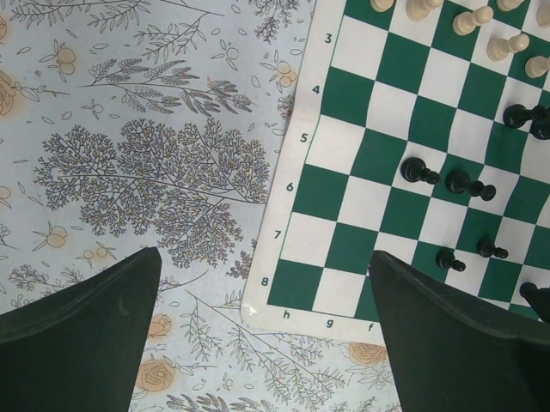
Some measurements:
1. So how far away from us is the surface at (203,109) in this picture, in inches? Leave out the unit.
10.0
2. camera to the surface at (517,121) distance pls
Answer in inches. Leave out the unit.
11.7
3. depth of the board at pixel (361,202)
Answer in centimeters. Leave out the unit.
28.8
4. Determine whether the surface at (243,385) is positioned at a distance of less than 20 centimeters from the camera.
no
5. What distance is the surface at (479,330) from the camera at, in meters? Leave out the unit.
0.073
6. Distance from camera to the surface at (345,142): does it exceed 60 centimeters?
no
